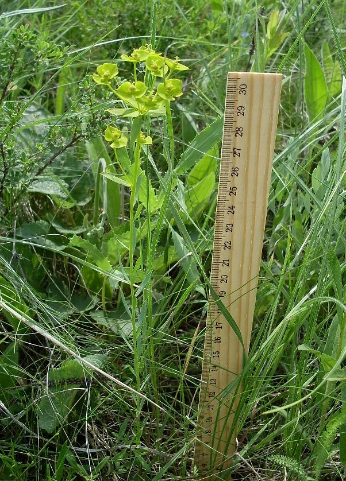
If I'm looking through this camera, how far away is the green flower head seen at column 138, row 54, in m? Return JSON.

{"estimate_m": 0.431}

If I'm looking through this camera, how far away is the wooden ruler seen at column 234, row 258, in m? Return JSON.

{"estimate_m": 0.500}

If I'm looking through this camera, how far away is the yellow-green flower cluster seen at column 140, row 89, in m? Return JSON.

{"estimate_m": 0.423}

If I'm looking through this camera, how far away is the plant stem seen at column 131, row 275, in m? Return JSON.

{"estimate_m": 0.472}

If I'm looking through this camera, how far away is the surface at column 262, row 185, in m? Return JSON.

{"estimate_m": 0.486}

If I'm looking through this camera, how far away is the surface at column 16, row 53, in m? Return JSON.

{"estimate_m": 0.592}

